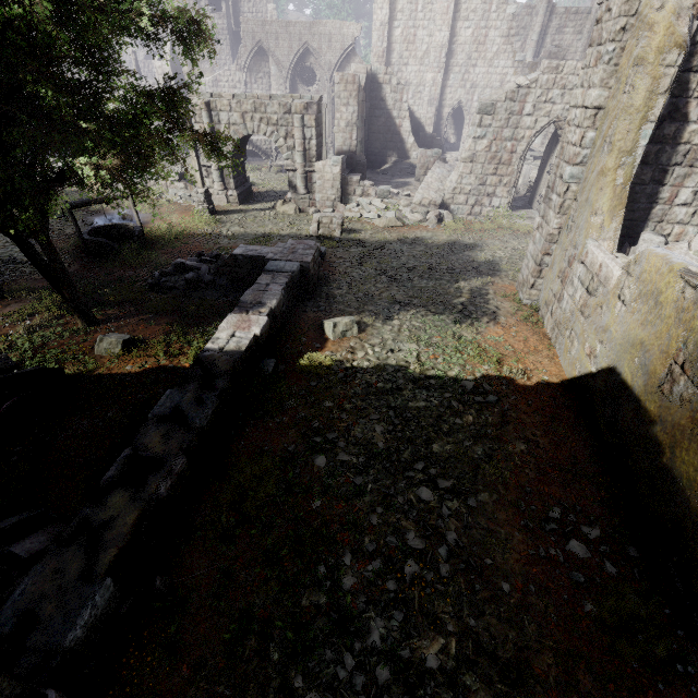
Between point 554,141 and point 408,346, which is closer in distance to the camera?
point 408,346

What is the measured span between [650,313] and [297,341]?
6.56 meters

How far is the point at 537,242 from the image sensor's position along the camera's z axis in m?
9.76

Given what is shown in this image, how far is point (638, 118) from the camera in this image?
21.8 ft

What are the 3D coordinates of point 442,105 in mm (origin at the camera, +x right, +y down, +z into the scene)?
(8391, -21935, 31406)

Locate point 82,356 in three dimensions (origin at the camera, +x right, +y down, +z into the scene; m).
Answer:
(-5.86, 0.16, 7.68)

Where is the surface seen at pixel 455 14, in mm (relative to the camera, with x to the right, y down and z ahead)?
(8488, -26684, 27859)

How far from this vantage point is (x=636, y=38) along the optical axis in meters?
6.61

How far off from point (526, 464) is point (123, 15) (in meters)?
9.08

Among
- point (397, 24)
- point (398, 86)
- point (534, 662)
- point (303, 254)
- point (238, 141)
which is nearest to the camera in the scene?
point (534, 662)

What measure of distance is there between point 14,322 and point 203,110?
43.8 ft

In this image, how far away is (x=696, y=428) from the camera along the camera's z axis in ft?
13.3

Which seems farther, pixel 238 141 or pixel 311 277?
pixel 311 277

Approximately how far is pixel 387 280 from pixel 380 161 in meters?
18.8

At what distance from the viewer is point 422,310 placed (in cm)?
979

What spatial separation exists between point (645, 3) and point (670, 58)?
1166 mm

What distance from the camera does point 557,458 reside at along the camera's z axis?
566cm

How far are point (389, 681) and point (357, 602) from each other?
73 cm

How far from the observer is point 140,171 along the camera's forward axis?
5.53 metres

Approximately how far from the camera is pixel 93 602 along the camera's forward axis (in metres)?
3.36

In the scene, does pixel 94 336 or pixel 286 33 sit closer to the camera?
pixel 94 336

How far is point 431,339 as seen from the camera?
8.57m

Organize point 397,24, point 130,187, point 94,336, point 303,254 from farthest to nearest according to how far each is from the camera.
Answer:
point 397,24 > point 303,254 > point 94,336 > point 130,187
